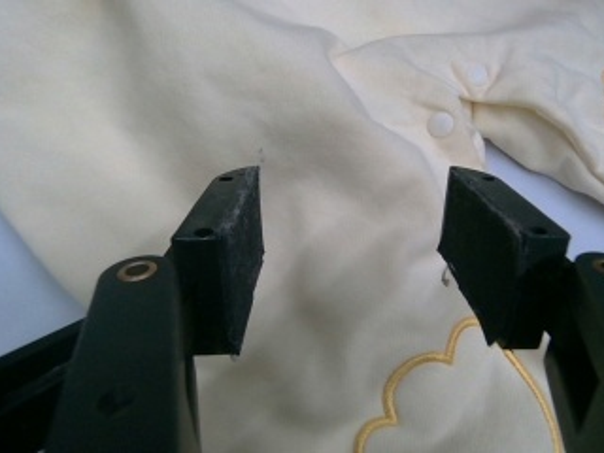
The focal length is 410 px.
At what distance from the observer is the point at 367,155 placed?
0.175 meters

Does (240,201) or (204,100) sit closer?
(240,201)

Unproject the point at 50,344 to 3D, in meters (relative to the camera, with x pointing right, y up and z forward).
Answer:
(-0.042, -0.020, 0.071)

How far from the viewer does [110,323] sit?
2.54 inches

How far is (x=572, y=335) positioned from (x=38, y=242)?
16.2cm

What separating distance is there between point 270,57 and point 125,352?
14.9 cm

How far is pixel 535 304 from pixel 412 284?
91mm

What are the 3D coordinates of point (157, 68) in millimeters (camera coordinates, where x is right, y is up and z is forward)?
(-60, 66, 175)

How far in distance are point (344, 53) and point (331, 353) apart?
0.144 metres

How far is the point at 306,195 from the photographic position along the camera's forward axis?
0.574ft

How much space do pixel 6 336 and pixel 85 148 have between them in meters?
0.073

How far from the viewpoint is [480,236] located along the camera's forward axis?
0.300 ft

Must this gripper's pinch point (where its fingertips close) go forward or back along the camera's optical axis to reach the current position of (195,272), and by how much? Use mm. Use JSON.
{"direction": "back", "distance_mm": 27}

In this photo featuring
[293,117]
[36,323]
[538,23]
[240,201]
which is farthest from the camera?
[538,23]

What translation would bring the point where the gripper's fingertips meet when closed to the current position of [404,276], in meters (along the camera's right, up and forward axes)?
(0.031, -0.026, 0.062)

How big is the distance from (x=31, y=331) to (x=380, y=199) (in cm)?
13.6

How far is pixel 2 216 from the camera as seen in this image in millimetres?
153

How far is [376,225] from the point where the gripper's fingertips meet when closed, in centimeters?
6.9

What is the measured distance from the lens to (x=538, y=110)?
20.6 cm

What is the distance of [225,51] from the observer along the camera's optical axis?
0.177 metres

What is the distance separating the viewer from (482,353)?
0.542 ft

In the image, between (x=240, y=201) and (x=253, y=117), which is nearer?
(x=240, y=201)

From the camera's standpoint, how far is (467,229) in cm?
9.9

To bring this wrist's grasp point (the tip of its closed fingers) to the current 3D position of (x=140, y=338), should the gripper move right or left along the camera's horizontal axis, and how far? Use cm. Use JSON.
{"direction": "left", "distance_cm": 3.6}

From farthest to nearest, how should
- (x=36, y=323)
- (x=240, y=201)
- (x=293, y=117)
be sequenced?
(x=293, y=117) → (x=36, y=323) → (x=240, y=201)

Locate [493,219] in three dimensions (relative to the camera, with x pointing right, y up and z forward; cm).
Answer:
(4.1, 0.1, 8.5)

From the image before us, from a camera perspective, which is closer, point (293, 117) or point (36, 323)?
point (36, 323)
